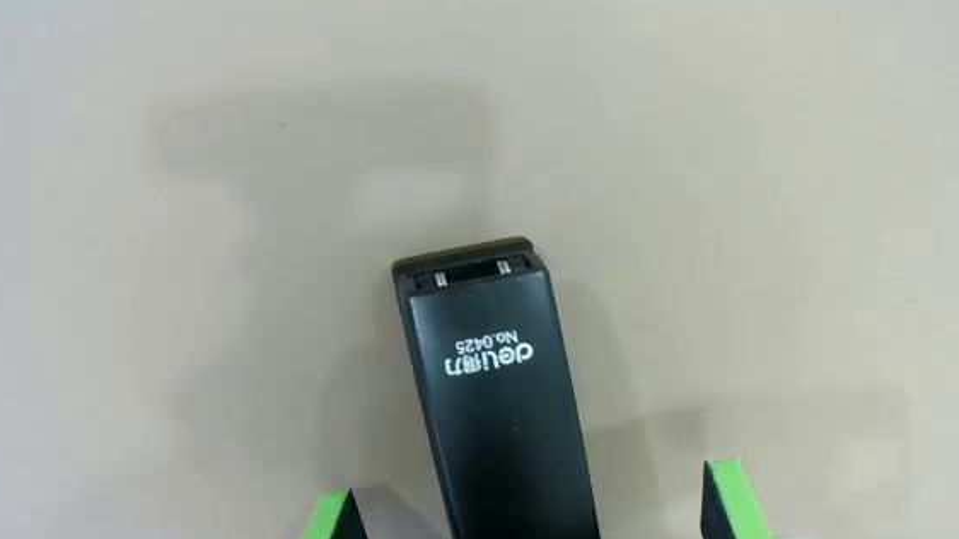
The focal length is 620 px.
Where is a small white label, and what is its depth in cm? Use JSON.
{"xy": [480, 353], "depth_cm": 11.1}
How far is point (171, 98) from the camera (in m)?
0.13
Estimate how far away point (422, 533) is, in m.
0.17
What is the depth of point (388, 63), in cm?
13.1
